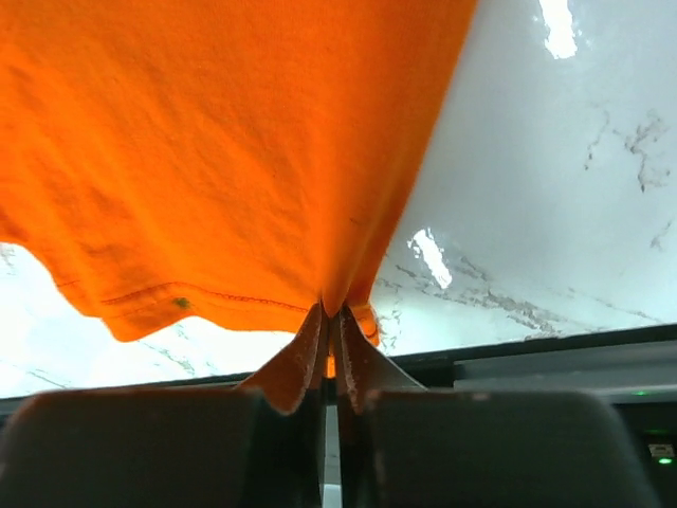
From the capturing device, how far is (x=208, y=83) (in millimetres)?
103

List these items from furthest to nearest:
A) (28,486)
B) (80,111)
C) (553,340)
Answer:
(553,340) > (80,111) > (28,486)

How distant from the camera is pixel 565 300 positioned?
0.129m

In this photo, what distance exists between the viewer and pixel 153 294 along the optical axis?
17.3cm

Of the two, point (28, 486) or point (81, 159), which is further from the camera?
point (81, 159)

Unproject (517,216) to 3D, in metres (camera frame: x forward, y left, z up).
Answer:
(0.111, -0.049, 0.010)

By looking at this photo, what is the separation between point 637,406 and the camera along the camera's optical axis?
16.0 cm

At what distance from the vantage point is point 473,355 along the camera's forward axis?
0.164 metres

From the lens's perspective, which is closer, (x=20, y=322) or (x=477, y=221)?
(x=477, y=221)

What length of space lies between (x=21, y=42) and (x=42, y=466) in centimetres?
11.8

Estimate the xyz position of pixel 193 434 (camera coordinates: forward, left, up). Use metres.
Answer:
(0.032, 0.011, -0.014)

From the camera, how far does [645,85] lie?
82 mm

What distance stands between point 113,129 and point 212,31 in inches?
1.84

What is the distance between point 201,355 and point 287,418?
186mm

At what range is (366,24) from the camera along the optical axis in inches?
3.33

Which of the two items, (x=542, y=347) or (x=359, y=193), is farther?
(x=542, y=347)

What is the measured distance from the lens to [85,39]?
10.1 centimetres

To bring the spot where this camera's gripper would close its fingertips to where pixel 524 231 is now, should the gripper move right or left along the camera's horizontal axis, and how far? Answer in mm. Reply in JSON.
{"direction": "right", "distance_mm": 54}

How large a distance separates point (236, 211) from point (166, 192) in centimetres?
2.3

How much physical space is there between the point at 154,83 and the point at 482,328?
0.130 meters

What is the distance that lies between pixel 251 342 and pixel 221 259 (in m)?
0.058

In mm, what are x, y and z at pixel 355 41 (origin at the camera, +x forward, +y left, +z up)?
(88, -4, 45)

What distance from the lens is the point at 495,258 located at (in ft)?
0.404

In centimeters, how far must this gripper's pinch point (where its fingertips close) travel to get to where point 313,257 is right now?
2.3

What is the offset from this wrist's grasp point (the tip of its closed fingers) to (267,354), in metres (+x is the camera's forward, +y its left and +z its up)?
(0.047, 0.031, -0.026)

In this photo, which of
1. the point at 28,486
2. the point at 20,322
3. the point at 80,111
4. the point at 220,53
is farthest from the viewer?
the point at 20,322

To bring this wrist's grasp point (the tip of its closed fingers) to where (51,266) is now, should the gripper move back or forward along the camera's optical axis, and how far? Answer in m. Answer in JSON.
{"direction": "forward", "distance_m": 0.022}
